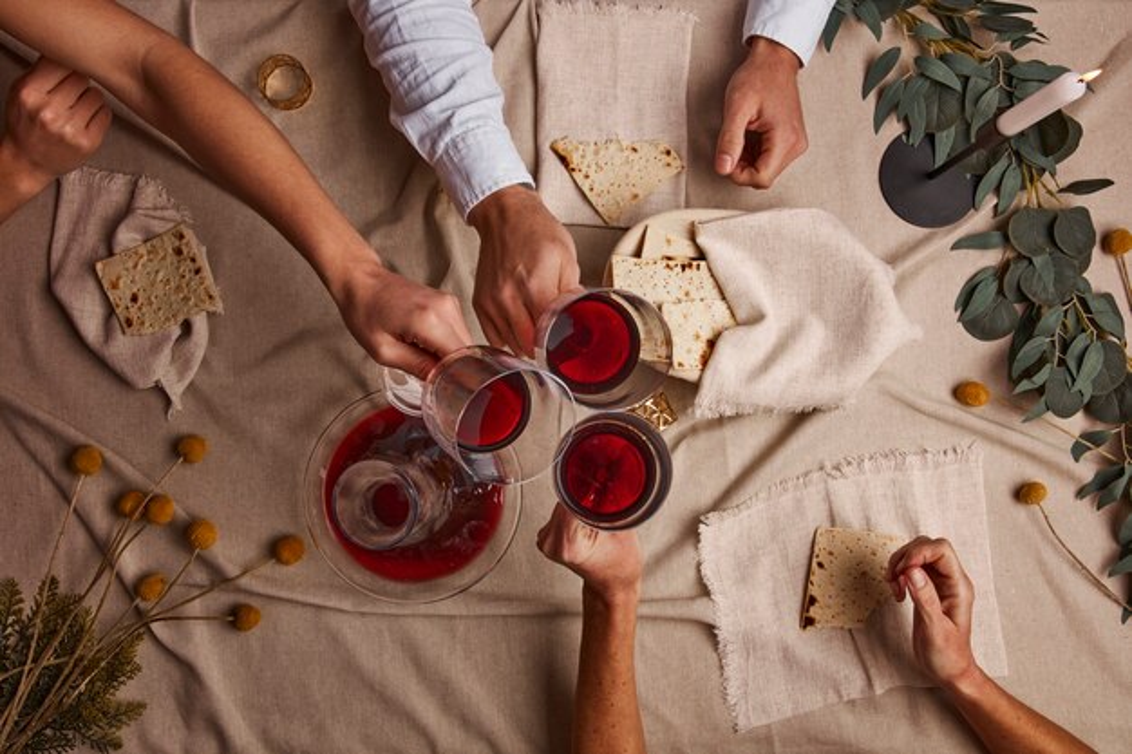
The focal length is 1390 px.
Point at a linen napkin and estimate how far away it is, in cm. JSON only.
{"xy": [780, 568], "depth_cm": 129.3}
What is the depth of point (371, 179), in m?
1.32
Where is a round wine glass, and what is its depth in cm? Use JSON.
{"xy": [489, 413], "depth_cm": 102.8}
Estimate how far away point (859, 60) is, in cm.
136.3
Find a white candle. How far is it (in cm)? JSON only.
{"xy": [1044, 102], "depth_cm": 117.7}
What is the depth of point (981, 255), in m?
1.35
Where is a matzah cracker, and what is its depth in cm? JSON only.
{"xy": [617, 170], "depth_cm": 130.2}
